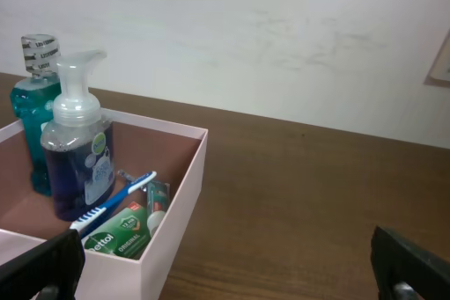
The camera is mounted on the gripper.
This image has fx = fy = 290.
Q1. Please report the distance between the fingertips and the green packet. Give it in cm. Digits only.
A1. 19.8

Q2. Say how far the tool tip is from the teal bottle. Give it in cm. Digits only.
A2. 26.5

